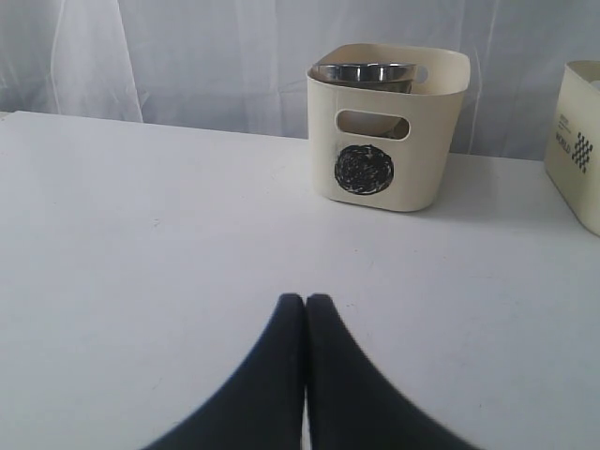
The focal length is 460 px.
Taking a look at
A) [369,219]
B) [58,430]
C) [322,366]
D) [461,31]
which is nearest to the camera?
[322,366]

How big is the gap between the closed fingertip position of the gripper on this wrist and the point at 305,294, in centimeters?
27.2

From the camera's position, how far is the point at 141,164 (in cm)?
70.5

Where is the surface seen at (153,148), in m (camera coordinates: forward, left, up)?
(0.762, 0.239, 0.092)

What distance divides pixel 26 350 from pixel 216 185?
33.0 centimetres

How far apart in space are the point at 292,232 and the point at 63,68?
0.666m

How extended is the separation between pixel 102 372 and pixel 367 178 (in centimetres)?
36.2

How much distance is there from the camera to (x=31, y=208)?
1.876 ft

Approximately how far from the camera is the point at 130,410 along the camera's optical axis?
32.1cm

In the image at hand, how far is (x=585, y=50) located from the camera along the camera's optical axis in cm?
71.9

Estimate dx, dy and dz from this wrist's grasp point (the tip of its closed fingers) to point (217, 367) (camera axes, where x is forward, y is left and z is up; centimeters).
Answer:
(23.6, 6.4, -9.4)

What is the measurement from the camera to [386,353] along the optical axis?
0.376 m

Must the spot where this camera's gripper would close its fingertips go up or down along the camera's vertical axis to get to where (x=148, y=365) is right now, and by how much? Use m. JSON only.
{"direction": "down", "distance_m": 0.092}

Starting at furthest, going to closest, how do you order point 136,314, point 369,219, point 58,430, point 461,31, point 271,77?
point 271,77 > point 461,31 > point 369,219 > point 136,314 > point 58,430

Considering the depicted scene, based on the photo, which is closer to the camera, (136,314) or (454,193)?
(136,314)

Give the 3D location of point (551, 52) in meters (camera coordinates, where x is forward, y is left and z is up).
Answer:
(0.727, -0.395, 0.237)

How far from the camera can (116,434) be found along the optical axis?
0.304m

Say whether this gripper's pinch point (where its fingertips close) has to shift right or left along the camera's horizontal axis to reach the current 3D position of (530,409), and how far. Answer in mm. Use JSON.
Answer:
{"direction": "right", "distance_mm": 166}

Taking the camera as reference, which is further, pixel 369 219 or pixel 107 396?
pixel 369 219

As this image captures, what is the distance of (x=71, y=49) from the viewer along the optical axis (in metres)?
0.896

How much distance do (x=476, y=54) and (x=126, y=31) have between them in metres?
0.615

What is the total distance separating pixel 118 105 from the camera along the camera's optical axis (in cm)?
93.4

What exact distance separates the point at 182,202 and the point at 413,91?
0.398m

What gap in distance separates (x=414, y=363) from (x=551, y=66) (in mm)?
591

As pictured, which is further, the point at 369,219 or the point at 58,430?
the point at 369,219

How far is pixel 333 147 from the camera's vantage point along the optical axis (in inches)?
22.71

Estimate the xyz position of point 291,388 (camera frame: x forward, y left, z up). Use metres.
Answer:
(0.078, 0.001, -0.031)
